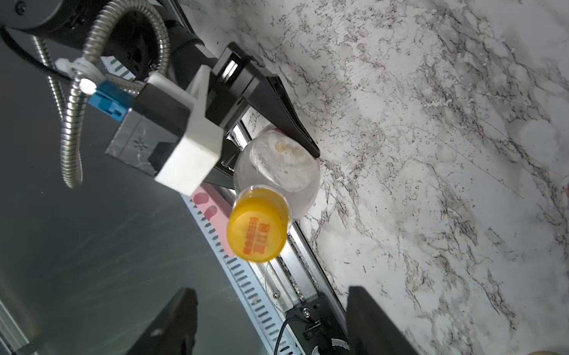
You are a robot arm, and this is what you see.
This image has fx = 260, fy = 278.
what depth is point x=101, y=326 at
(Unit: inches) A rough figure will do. 17
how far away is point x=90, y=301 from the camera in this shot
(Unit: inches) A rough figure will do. 17
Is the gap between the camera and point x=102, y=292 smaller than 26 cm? no
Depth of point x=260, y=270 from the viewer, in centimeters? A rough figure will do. 40
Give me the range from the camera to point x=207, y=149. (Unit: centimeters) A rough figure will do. 12
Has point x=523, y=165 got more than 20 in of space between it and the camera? no
